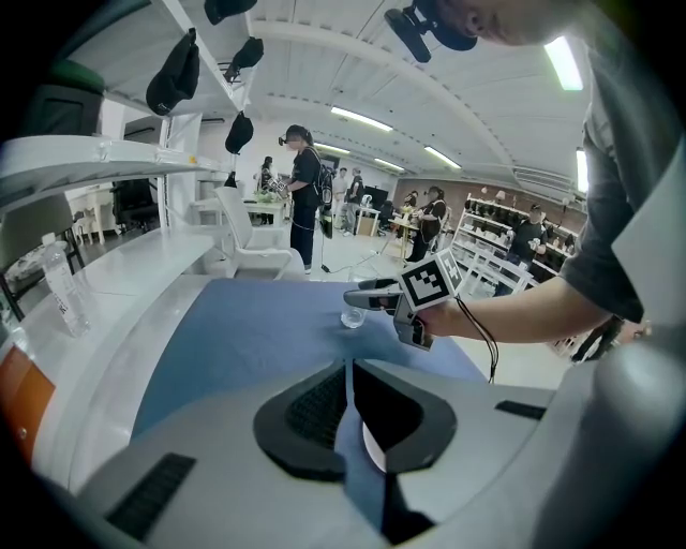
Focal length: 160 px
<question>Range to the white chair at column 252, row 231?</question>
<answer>1.155 m from the camera.</answer>
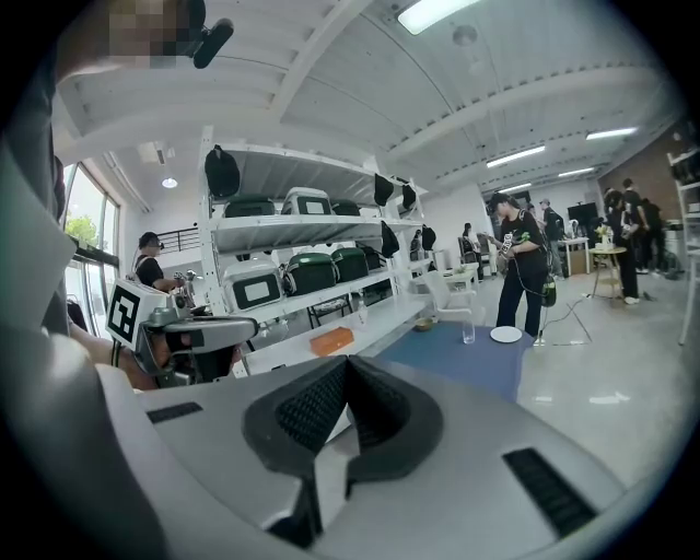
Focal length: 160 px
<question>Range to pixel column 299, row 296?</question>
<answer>0.880 m from the camera.</answer>
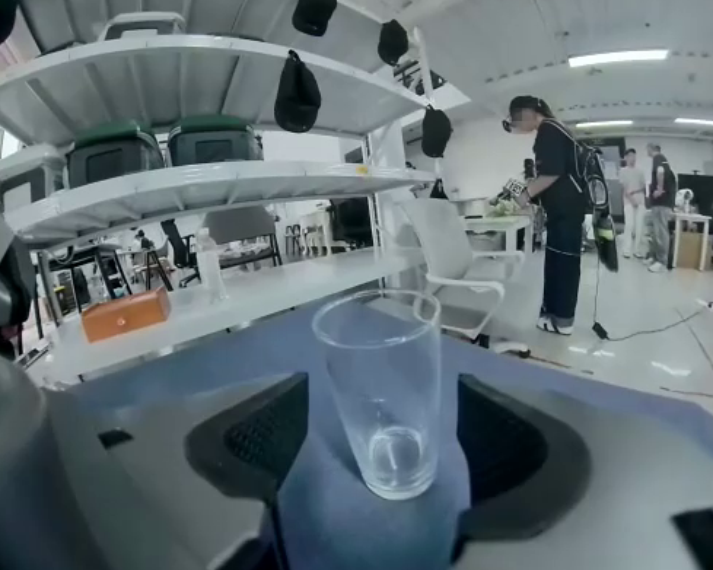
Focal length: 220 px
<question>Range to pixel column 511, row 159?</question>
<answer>3.336 m from the camera.</answer>
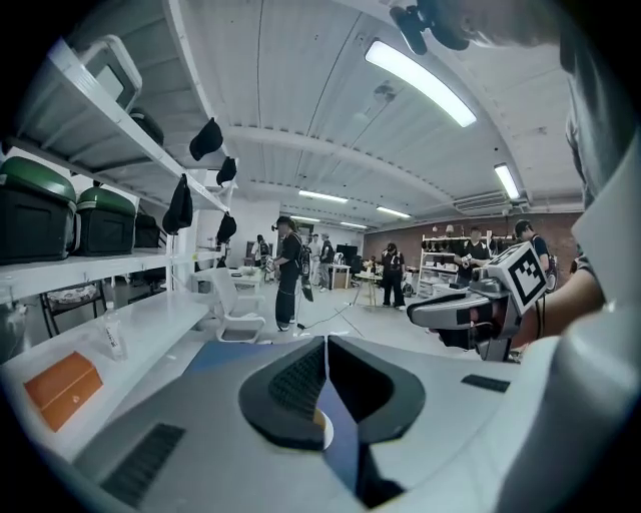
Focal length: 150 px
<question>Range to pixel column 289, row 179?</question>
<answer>3.577 m from the camera.</answer>
